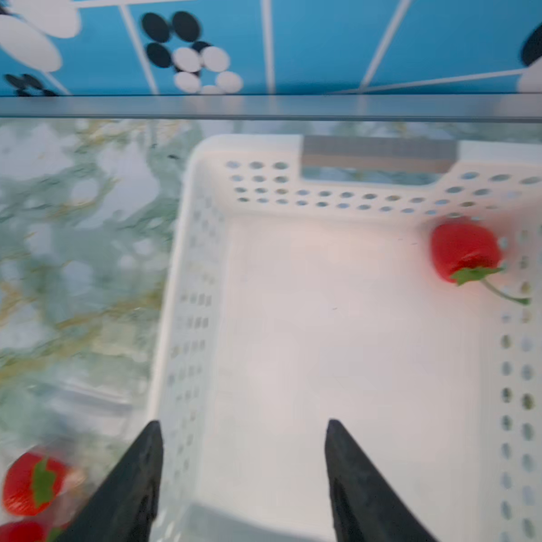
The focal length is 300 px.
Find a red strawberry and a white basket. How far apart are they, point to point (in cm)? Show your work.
Red strawberry: pixel (36, 473), depth ≈ 22.5 cm
White basket: pixel (316, 324), depth ≈ 22.7 cm
Gap across the image ≈ 23.4 cm
Depth gap = 22.7 − 22.5 = 0.2 cm
Total distance = √(gap across the image² + depth gap²) = √(23.4² + 0.2²) = 23.4 cm
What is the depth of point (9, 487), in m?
0.219
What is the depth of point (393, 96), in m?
0.256
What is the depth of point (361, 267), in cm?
22.9
